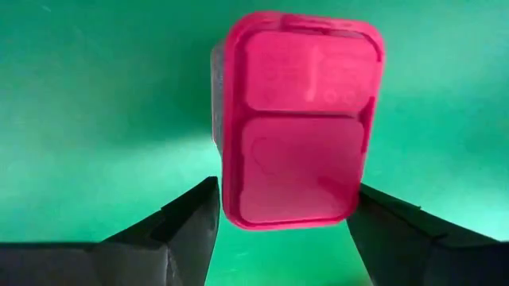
The width of the pink lid is 0.046 metres.
From where the picture was taken, the pink lid is about 0.071 metres away.
